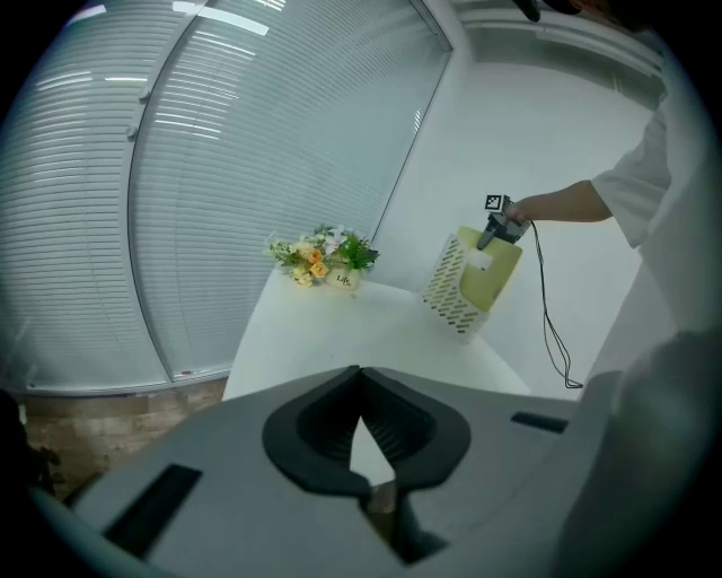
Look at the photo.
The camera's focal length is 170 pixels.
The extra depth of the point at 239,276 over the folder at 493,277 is 150 mm.
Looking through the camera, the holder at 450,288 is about 579 mm away.
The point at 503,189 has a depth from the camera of 634 mm.
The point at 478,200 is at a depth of 732 mm.
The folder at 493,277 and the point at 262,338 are 638 mm apart.
